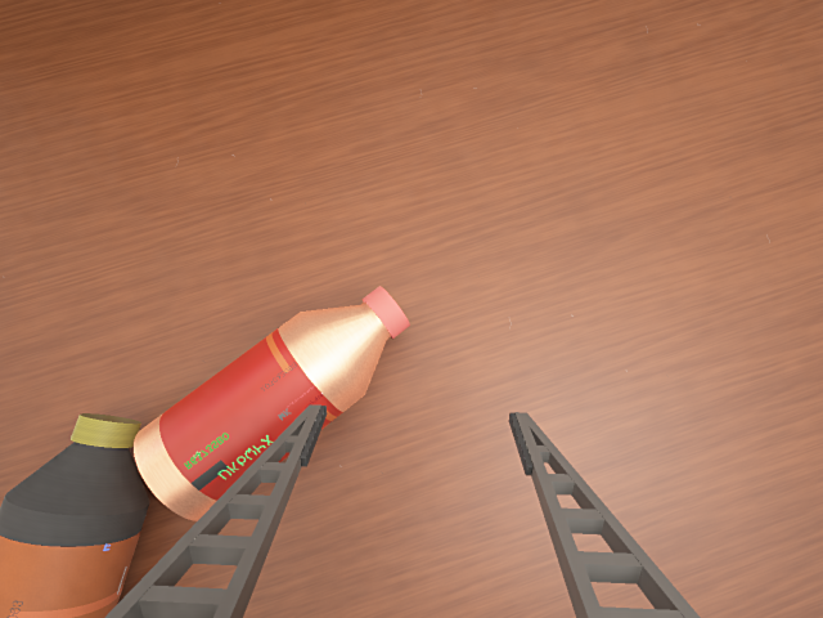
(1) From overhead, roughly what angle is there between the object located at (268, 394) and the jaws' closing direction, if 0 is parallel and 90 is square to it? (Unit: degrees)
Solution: 41
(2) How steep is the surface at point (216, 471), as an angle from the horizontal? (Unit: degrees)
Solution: 36
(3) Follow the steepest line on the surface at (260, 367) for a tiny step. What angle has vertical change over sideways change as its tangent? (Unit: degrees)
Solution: 21
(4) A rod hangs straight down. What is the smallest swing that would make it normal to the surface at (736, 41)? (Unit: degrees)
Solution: 0
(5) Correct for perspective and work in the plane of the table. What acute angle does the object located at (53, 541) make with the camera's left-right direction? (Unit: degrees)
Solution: 79
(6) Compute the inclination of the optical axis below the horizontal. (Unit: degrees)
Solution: 75
